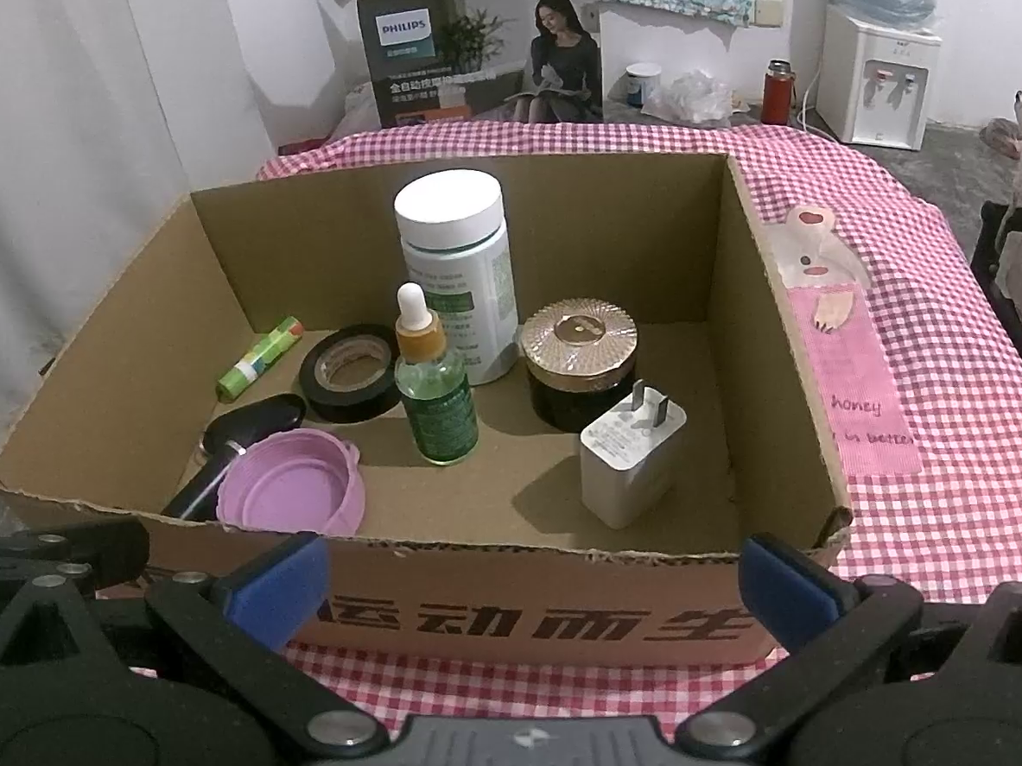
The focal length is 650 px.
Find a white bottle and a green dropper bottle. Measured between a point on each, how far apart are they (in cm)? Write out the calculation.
White bottle: pixel (459, 275), depth: about 28.6 cm
Green dropper bottle: pixel (434, 401), depth: about 27.4 cm
Difference across the image: about 5.7 cm
Depth difference = 28.6 - 27.4 = 1.2 cm
Straight-line distance = sqrt(difference across the image^2 + depth difference^2) = sqrt(5.7^2 + 1.2^2) = 5.8 cm
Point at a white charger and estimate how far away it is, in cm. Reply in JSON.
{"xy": [631, 457], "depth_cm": 24.9}
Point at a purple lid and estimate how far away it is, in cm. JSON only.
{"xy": [290, 496], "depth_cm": 29.3}
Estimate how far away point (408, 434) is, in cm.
32.3
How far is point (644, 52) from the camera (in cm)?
166.8
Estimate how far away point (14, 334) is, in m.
0.992
